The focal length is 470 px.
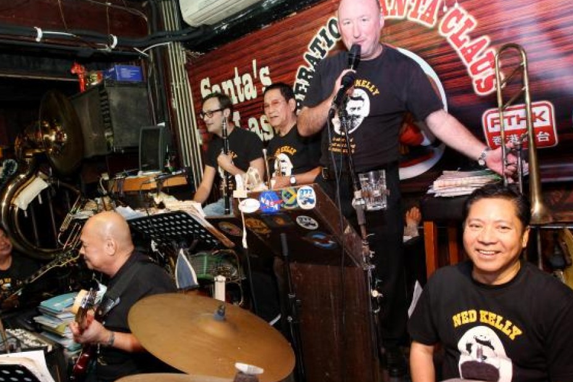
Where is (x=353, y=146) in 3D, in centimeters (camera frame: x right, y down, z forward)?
(48, -32, 334)

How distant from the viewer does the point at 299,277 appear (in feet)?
9.63

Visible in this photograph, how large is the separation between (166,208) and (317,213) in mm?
1938

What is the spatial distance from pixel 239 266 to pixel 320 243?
1.83 metres

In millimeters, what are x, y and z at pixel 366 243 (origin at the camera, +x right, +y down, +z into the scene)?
(449, 292, 2604)

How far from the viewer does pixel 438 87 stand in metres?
3.73

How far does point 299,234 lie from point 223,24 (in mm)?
3783

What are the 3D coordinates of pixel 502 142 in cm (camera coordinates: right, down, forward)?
(130, -29, 280)

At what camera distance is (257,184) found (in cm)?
308

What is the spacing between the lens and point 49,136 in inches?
262

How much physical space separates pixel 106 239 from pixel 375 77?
6.93 ft

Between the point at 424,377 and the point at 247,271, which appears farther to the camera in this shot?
the point at 247,271

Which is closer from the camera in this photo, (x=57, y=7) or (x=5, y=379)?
(x=5, y=379)

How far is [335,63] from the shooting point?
3.37 metres

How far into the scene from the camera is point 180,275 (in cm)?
373

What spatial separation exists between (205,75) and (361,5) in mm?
3242

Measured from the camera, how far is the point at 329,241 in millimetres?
2551

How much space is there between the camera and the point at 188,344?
208 cm

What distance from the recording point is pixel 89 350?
9.19 feet

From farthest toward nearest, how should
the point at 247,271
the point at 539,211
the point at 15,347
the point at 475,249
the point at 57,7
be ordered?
the point at 57,7 > the point at 247,271 > the point at 15,347 > the point at 539,211 > the point at 475,249

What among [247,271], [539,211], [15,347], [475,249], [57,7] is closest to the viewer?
[475,249]

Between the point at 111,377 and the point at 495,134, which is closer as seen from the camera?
the point at 111,377

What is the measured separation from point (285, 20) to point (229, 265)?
255 cm
